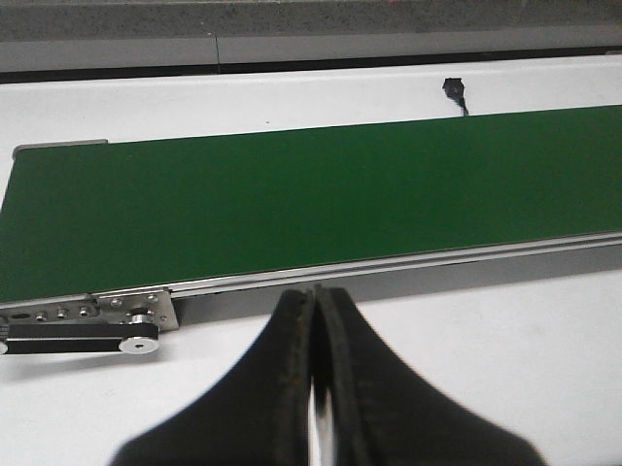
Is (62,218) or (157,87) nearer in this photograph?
(62,218)

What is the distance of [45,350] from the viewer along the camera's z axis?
0.34m

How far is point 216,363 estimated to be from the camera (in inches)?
14.96

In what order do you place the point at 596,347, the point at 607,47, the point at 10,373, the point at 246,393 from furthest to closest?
the point at 607,47, the point at 596,347, the point at 10,373, the point at 246,393

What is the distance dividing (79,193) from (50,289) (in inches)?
3.43

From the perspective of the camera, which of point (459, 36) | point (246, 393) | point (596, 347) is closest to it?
point (246, 393)

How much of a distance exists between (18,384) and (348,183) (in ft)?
0.98

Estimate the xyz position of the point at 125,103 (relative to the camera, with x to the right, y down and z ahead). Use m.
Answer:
(-0.214, -0.125, 0.553)

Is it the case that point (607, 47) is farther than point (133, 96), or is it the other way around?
point (607, 47)

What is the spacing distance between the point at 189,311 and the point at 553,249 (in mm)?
308

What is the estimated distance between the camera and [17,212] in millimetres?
373

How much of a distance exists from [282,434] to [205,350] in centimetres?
34.4

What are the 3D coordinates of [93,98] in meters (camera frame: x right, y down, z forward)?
(-0.251, -0.130, 0.553)

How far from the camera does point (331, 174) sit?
41.6 cm

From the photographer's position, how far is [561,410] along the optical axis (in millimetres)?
374

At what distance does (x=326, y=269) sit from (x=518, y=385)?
0.596ft

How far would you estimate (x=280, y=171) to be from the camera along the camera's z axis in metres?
0.41

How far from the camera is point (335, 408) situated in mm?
80

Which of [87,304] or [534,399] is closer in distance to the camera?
[87,304]

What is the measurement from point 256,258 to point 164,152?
13.7cm

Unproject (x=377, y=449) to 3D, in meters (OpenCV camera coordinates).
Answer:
(0.008, 0.030, 0.060)

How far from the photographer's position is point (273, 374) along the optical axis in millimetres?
78

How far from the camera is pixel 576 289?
0.44 metres
